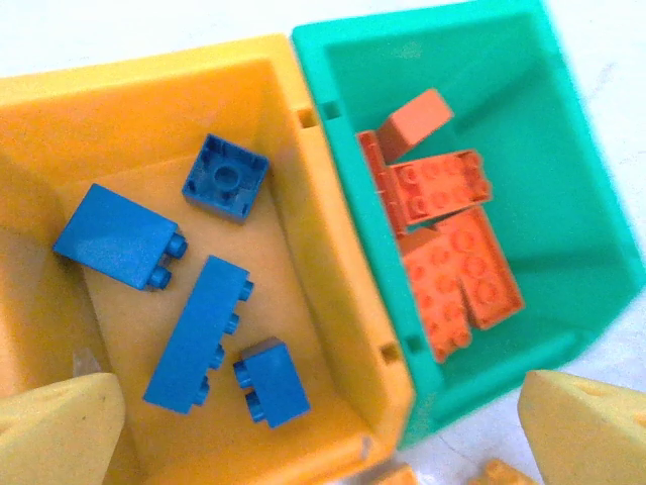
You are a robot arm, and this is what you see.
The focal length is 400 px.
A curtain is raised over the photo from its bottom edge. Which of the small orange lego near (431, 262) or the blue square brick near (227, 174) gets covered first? the small orange lego
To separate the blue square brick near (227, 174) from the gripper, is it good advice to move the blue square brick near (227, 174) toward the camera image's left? yes
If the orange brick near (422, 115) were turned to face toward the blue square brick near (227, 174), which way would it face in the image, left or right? left
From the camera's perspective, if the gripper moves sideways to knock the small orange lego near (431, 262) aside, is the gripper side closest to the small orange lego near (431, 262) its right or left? right
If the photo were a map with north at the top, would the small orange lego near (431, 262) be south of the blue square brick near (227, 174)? yes
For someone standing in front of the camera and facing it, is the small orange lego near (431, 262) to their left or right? left
